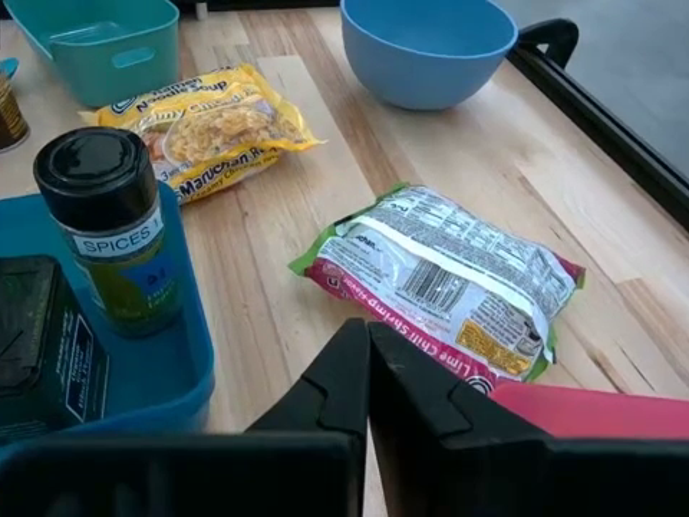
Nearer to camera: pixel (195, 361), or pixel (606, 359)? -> Pixel (195, 361)
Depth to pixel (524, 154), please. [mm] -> About 408 millimeters
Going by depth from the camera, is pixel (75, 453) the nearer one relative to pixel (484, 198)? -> Yes
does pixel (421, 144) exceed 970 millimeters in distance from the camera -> No
